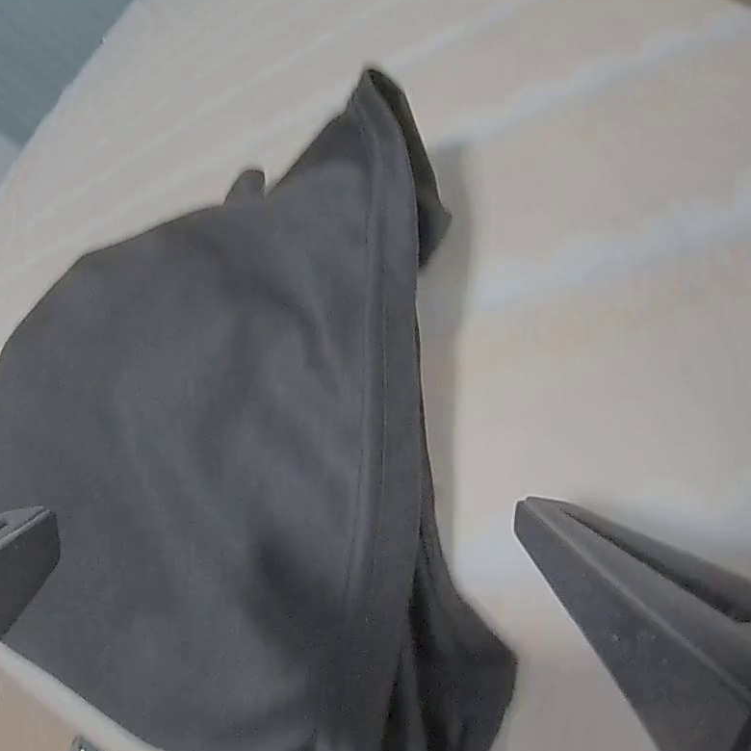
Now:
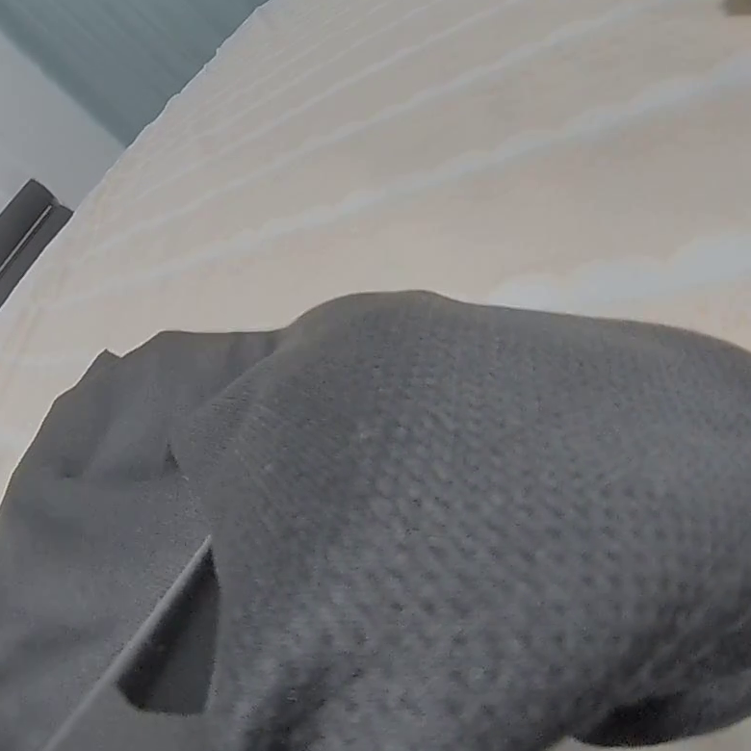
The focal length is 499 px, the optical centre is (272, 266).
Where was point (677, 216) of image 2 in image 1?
[439, 107]
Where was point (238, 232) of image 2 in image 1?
[152, 183]
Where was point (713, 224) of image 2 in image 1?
[460, 108]
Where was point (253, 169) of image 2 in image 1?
[157, 135]
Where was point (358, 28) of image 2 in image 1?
[234, 10]
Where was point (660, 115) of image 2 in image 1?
[437, 49]
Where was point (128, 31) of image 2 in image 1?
[12, 30]
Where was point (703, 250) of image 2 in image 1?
[452, 123]
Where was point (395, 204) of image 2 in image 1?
[268, 137]
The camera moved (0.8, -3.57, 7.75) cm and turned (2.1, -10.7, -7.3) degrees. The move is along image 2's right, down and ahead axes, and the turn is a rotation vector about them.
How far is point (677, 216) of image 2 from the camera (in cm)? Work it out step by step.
Same point in image 1: (439, 107)
Lens distortion: too large to triangulate
Depth by eye ≈ 11.1 cm
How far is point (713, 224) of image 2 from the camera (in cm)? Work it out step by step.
Same point in image 1: (460, 108)
Lens distortion: too large to triangulate
Depth by eye ≈ 10.1 cm
